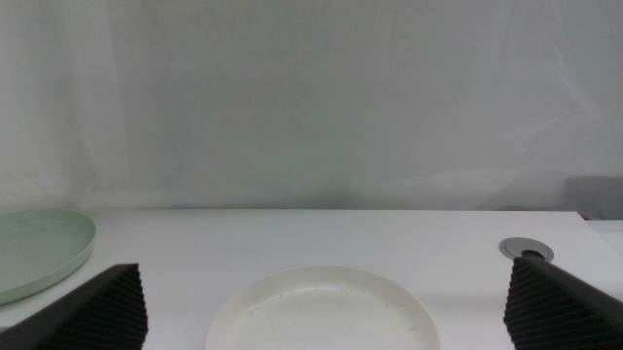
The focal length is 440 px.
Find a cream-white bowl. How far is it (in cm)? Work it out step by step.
Pixel: (323, 313)
Edge pixels: (223, 308), (424, 308)
Span in pixels = 424 - 223 = 201 px
Actual span ≈ 17.5 cm
Depth = focal length × actual span / span in pixels = 440 × 17.5 / 201 = 38.3 cm
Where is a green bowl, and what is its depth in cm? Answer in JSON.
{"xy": [39, 254], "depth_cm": 51.6}
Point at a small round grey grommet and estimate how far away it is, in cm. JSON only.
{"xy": [527, 249], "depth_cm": 50.8}
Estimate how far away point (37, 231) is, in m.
0.569
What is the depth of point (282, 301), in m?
0.413
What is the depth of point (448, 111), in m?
0.583
